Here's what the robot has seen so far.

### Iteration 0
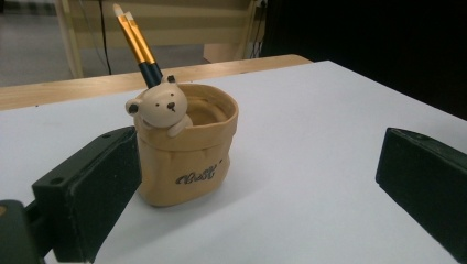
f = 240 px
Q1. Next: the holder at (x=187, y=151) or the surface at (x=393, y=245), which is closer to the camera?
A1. holder at (x=187, y=151)


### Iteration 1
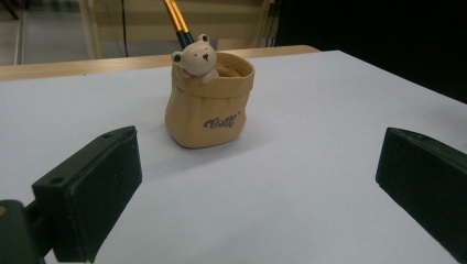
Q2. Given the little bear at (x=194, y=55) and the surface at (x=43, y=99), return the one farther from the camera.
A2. surface at (x=43, y=99)

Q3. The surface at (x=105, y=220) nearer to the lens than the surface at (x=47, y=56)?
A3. Yes

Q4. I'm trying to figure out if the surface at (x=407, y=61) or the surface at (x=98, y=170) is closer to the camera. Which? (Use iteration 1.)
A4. surface at (x=98, y=170)

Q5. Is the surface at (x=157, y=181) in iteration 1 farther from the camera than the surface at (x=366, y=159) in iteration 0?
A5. No

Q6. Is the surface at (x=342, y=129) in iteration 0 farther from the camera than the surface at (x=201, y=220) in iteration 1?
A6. Yes

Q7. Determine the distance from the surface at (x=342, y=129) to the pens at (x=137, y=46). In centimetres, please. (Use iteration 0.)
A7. 28.6

